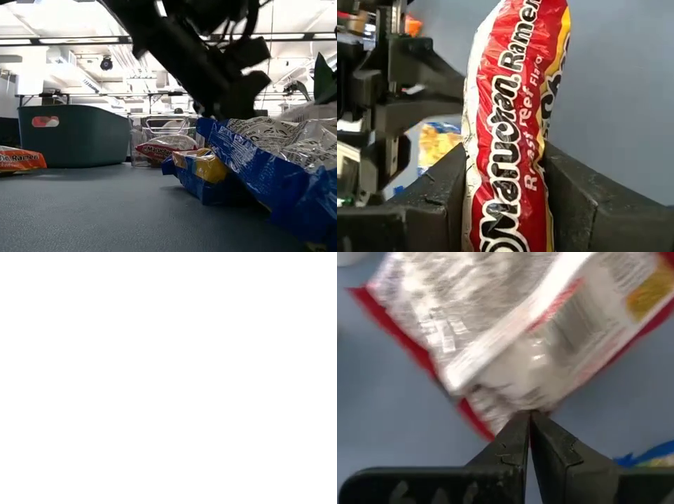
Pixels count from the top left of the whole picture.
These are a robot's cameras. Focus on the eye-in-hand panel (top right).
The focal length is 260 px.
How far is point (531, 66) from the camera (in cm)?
9.2
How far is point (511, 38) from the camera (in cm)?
9.5
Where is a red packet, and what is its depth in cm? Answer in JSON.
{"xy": [517, 112], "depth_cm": 8.7}
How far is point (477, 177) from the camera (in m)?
0.080
